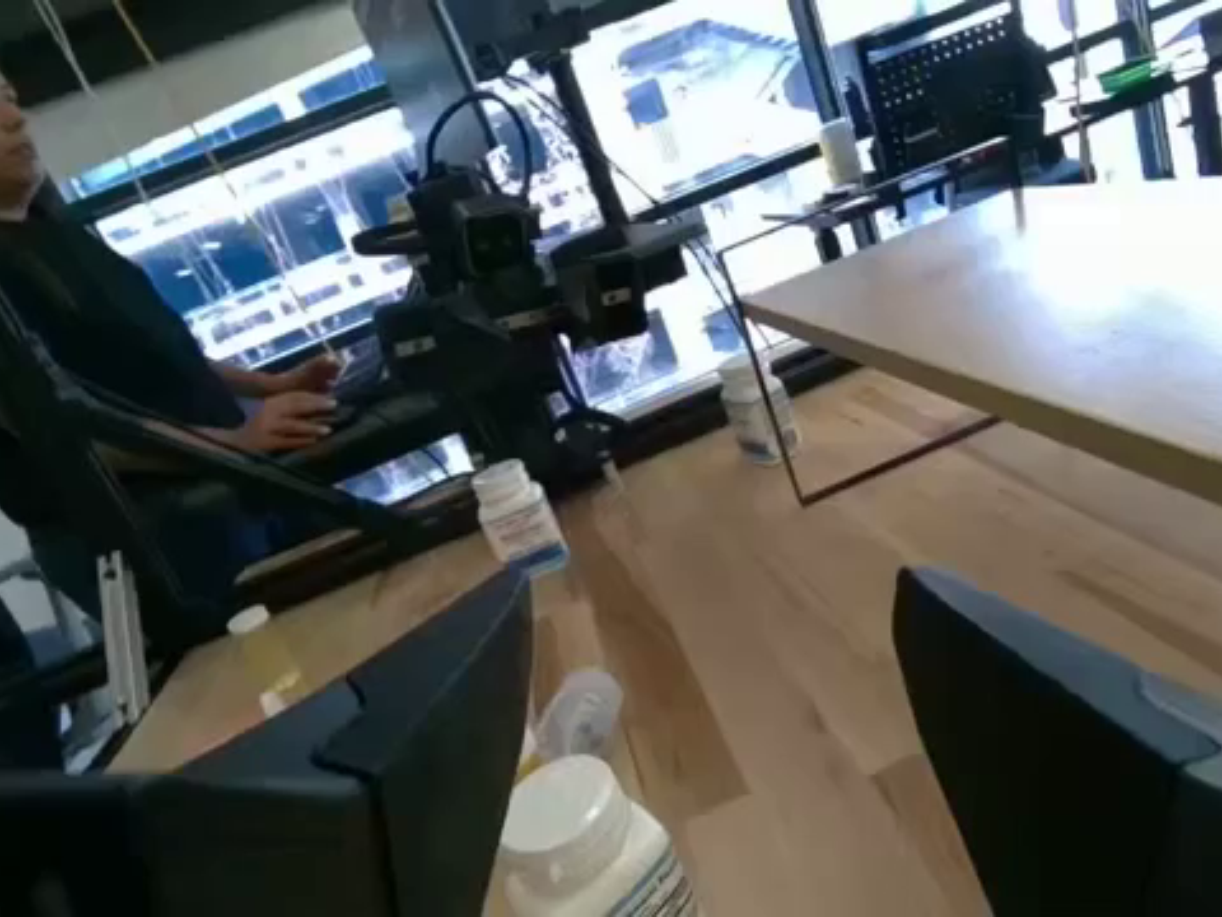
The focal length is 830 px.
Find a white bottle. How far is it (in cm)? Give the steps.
Position in the image: (515, 513)
Opposite edges: (494, 465), (538, 570)
Span in pixels = sqrt((538 - 494)**2 + (570 - 465)**2) = 114 px
Physical span ~ 8.5 cm
Depth = focal length * physical span / span in pixels = 830 * 8.5 / 114 = 61.9 cm
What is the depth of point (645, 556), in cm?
58.1
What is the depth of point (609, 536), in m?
0.64
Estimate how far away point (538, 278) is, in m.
0.59
